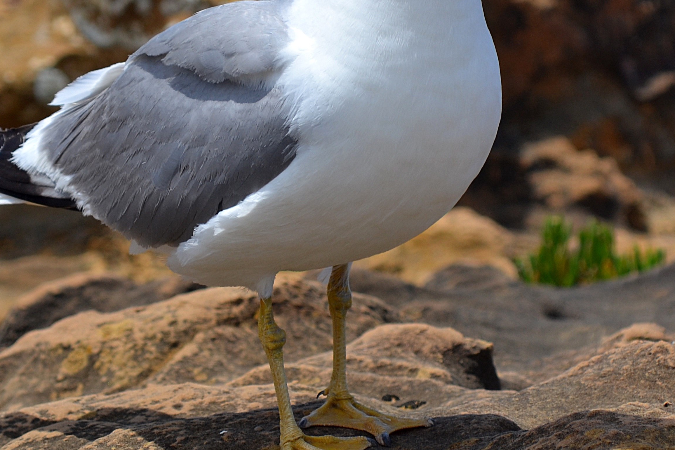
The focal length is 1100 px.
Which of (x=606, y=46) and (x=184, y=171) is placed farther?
(x=606, y=46)

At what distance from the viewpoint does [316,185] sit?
335 centimetres

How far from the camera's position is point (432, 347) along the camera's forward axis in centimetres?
489

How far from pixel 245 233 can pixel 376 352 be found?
5.03 ft

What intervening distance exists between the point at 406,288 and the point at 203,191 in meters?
2.99

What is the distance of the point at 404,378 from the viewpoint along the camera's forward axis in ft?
15.0

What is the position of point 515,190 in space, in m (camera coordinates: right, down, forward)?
(1.69, -0.33, 10.32)

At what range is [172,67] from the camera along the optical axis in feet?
12.8

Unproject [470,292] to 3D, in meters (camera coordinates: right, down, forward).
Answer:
(0.84, 0.43, 6.92)

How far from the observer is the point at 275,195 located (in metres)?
3.40

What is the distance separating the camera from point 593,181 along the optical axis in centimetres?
1007

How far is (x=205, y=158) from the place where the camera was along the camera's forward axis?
3.66 meters

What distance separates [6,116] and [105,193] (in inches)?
242

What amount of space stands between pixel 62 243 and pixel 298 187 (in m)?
7.02

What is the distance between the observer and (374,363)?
4.69 meters

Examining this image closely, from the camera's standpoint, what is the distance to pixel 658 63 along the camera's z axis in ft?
36.7

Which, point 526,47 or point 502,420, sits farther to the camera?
point 526,47

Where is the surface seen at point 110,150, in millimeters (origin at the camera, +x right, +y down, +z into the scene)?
(-833, -277, 4086)

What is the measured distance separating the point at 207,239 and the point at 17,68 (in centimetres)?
654

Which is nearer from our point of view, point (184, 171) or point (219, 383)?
point (184, 171)

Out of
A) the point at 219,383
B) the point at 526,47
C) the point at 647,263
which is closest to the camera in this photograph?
the point at 219,383

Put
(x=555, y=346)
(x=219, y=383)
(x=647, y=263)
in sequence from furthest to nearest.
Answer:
(x=647, y=263) → (x=555, y=346) → (x=219, y=383)

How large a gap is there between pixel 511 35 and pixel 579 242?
2539 millimetres
